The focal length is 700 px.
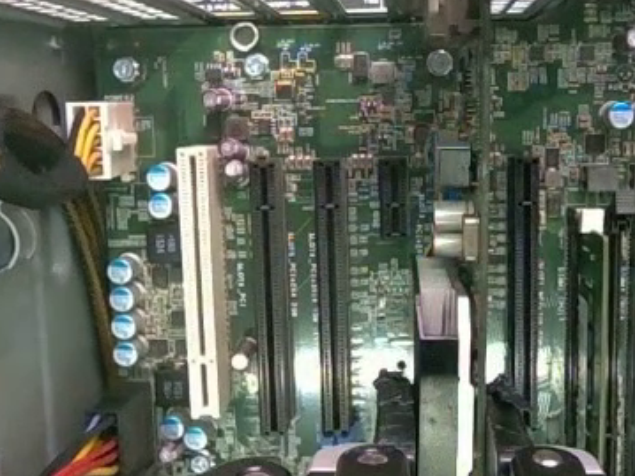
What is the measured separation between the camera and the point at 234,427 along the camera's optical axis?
0.245 meters

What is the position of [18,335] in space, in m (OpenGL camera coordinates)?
(-0.082, -0.026, -0.207)

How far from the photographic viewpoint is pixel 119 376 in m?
0.246

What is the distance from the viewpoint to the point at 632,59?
20.5 cm

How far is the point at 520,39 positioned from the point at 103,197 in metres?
0.144

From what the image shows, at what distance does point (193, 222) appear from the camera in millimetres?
225

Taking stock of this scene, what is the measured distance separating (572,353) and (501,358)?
0.078ft

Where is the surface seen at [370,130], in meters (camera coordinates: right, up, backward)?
(0.017, 0.035, -0.222)

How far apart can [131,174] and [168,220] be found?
19 millimetres

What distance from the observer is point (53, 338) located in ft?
0.732

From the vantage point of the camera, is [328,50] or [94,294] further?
[94,294]

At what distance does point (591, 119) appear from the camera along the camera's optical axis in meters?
0.211

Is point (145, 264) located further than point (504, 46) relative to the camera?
Yes

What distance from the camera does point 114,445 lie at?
0.227 metres

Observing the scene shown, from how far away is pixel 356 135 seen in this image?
0.223 metres

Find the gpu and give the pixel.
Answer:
(462, 437)
